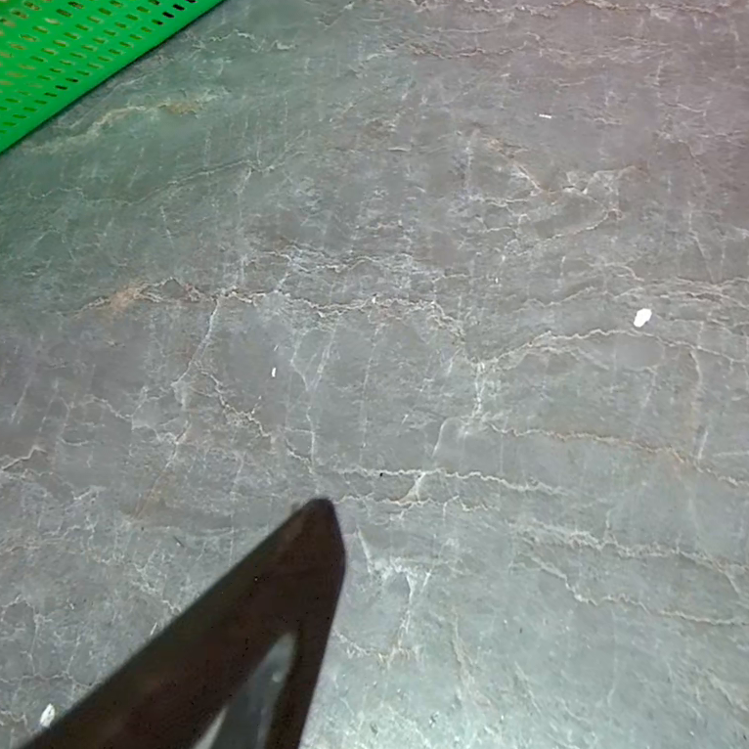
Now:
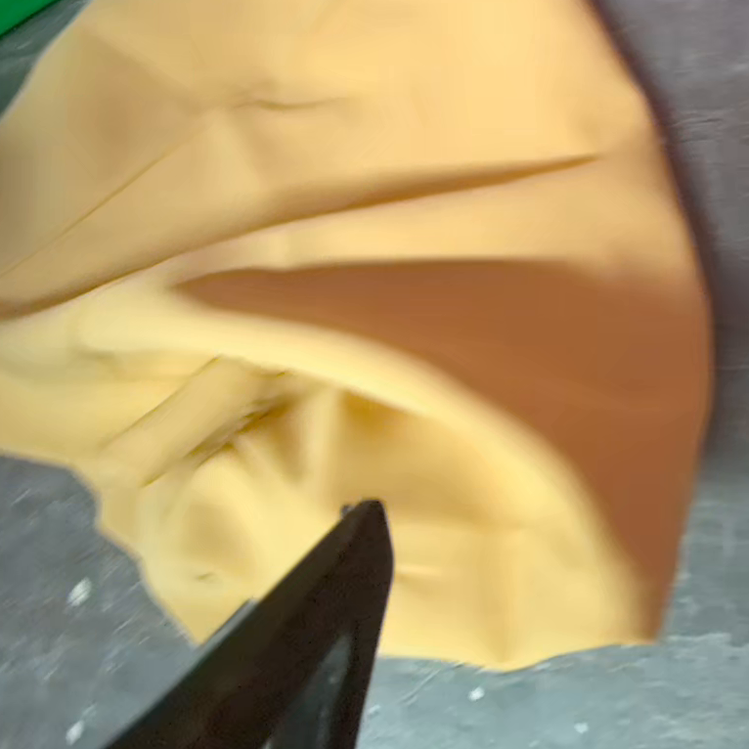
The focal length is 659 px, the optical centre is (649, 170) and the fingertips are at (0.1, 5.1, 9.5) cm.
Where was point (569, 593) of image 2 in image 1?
out of view
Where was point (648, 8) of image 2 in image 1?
[652, 146]
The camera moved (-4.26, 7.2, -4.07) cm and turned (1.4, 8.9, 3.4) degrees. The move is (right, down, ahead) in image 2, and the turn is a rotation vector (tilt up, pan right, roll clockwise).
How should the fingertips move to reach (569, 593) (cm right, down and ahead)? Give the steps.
In image 1: out of view, so can't triangulate
Depth ≈ 16.4 cm
Right of the camera ≈ -2.0 cm
Down from the camera ≈ 9.8 cm
Offset = (right, down, depth) − fingertips = (-2.0, 9.8, 16.4) − (0.1, 5.1, 9.5) = (-2.1, 4.7, 6.9) cm
Would closing now pinch that exact spot? no
